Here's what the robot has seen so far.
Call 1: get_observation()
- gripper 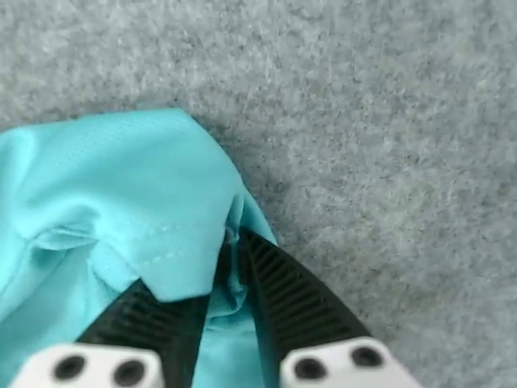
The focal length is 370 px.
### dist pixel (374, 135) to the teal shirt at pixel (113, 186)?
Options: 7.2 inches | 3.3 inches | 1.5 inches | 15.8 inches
3.3 inches

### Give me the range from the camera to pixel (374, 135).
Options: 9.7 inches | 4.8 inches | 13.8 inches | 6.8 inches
4.8 inches

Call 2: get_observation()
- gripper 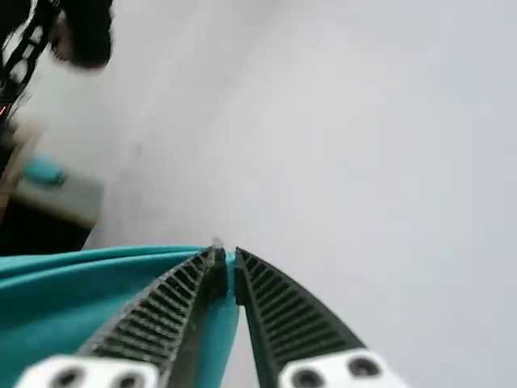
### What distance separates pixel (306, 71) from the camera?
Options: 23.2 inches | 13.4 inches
23.2 inches

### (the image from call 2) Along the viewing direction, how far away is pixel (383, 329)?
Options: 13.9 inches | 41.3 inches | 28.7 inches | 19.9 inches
13.9 inches

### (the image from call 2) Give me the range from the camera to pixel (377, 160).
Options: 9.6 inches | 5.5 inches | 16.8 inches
16.8 inches

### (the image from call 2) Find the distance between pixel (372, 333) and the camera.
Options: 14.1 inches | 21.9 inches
14.1 inches

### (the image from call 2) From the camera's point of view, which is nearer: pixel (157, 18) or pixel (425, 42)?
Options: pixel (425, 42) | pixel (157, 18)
pixel (425, 42)

